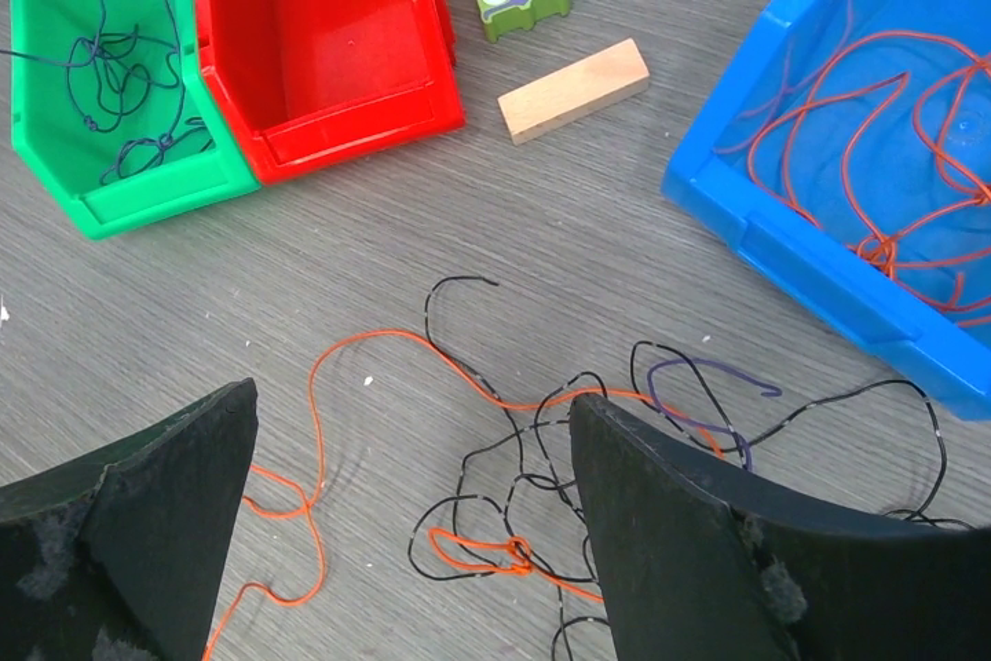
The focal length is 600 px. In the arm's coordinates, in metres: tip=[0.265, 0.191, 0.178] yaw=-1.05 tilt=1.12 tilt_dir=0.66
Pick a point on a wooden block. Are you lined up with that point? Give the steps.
Wooden block: at (599, 81)
Going straight down, the gripper lands at: (507, 433)
Gap right in the picture: about 0.057 m
Gap up in the picture: about 0.177 m
Picture right, in the arm's axes = (cos(yaw), sin(yaw)) = (cos(-1.05), sin(-1.05)) = (0.498, -0.867)
Picture up, in the arm's axes = (-sin(yaw), cos(yaw)) = (0.867, 0.498)
Move = gap right * picture right + gap up * picture up = 0.057 * (0.498, -0.867) + 0.177 * (0.867, 0.498) = (0.182, 0.039) m
Goal = tip + move = (0.265, 0.191) + (0.182, 0.039) = (0.447, 0.230) m
Length of the move = sqrt(0.182^2 + 0.039^2) = 0.186 m
Lined up (within 0.02 m)? 0.186 >= 0.02, so no
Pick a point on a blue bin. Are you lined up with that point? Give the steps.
Blue bin: at (943, 354)
Going straight down, the gripper lands at: (507, 433)
Gap right in the picture: about 0.166 m
Gap up in the picture: about 0.022 m
Picture right, in the arm's axes = (cos(yaw), sin(yaw)) = (cos(-1.05), sin(-1.05)) = (0.498, -0.867)
Picture up, in the arm's axes = (-sin(yaw), cos(yaw)) = (0.867, 0.498)
Move = gap right * picture right + gap up * picture up = 0.166 * (0.498, -0.867) + 0.022 * (0.867, 0.498) = (0.102, -0.133) m
Goal = tip + move = (0.265, 0.191) + (0.102, -0.133) = (0.367, 0.058) m
Length of the move = sqrt(0.102^2 + (-0.133)^2) = 0.168 m
Lined up (within 0.02 m)? 0.168 >= 0.02, so no
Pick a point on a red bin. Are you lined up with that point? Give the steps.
Red bin: at (326, 72)
Going straight down, the gripper lands at: (507, 433)
Gap right in the picture: about -0.104 m
Gap up in the picture: about 0.222 m
Picture right, in the arm's axes = (cos(yaw), sin(yaw)) = (cos(-1.05), sin(-1.05)) = (0.498, -0.867)
Picture up, in the arm's axes = (-sin(yaw), cos(yaw)) = (0.867, 0.498)
Move = gap right * picture right + gap up * picture up = -0.104 * (0.498, -0.867) + 0.222 * (0.867, 0.498) = (0.141, 0.201) m
Goal = tip + move = (0.265, 0.191) + (0.141, 0.201) = (0.406, 0.392) m
Length of the move = sqrt(0.141^2 + 0.201^2) = 0.246 m
Lined up (within 0.02 m)? 0.246 >= 0.02, so no
